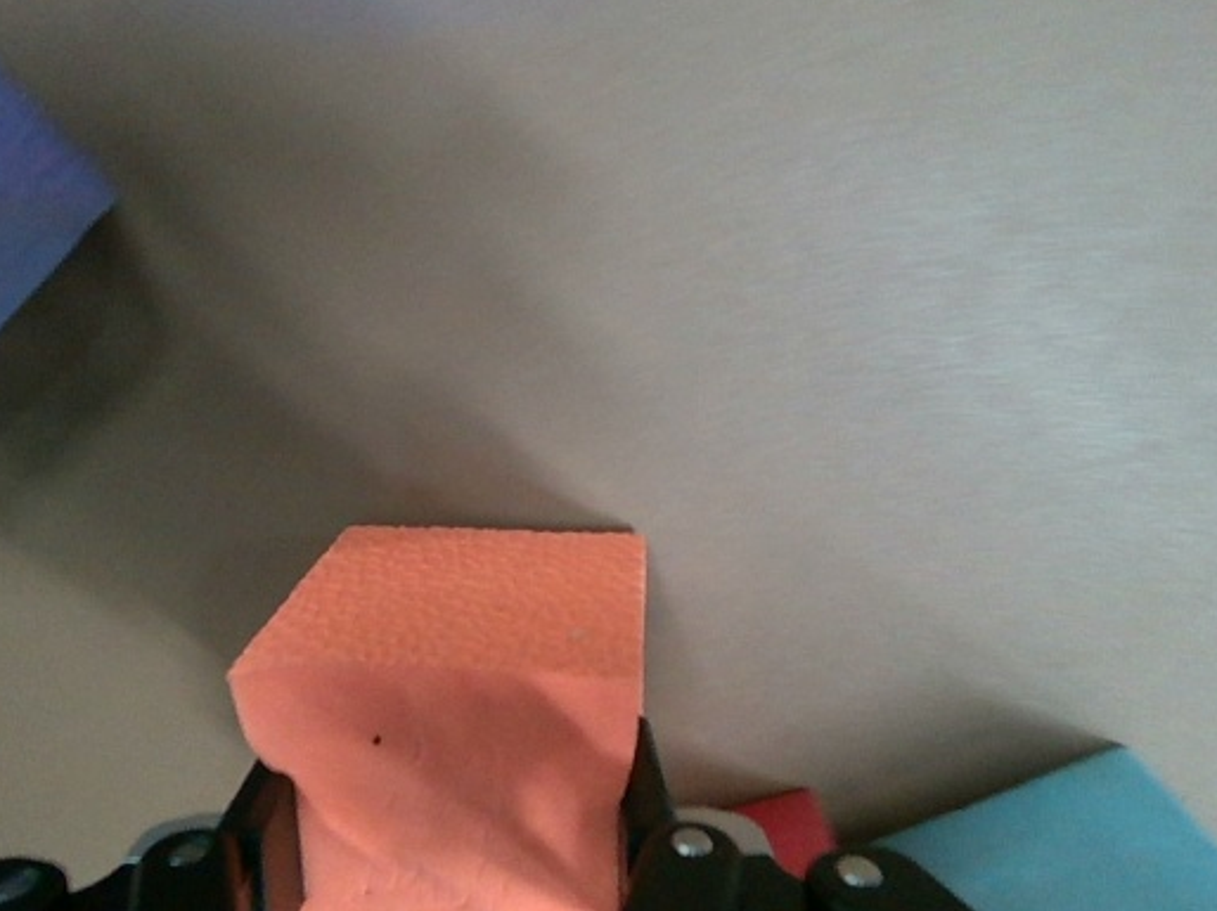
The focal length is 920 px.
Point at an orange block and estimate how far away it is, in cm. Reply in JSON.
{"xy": [441, 682], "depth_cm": 12.7}
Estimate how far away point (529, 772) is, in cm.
12.9
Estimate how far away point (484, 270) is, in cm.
17.2
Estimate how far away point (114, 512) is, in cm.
19.0
